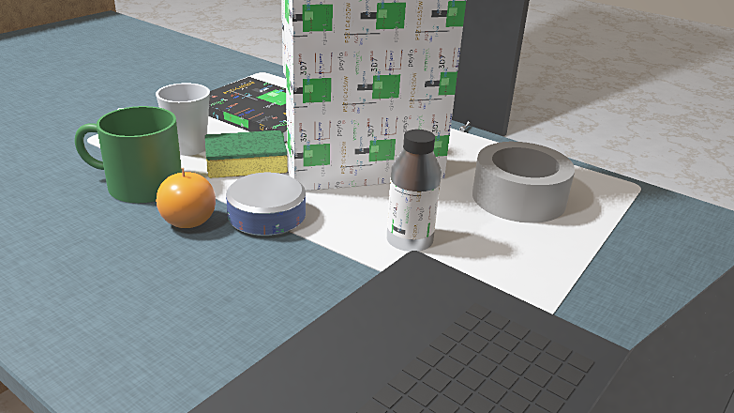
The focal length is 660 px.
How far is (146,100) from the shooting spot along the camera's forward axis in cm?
99.7

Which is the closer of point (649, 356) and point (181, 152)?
point (649, 356)

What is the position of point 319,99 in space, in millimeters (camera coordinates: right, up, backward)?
(-52, 117, -727)

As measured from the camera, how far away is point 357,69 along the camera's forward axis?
2.366ft

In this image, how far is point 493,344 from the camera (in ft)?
1.809

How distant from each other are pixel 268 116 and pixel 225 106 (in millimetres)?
72

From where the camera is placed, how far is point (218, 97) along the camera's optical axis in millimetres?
972

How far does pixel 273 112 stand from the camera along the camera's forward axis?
93.4 cm

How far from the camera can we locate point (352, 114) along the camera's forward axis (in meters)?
0.747

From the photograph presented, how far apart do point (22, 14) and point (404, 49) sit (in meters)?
0.910

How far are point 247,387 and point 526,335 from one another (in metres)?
0.236

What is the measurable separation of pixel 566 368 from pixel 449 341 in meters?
0.094

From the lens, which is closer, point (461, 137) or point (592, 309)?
point (592, 309)

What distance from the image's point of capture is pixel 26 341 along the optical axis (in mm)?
546

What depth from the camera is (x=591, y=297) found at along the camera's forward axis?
635 millimetres

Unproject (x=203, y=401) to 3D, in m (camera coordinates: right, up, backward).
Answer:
(-0.120, -0.143, -0.484)

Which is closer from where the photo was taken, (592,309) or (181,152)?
(592,309)
